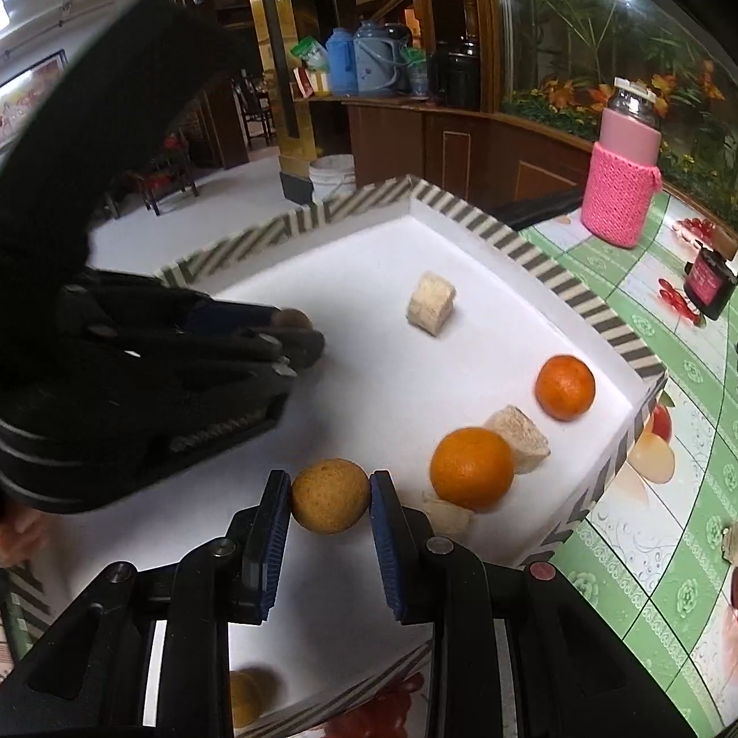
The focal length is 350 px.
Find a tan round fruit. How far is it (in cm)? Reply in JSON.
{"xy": [328, 500], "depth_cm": 10.7}
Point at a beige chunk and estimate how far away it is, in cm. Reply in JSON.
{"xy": [527, 444], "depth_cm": 12.8}
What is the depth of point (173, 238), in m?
2.050
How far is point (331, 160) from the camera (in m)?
1.600
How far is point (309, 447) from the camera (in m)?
0.155
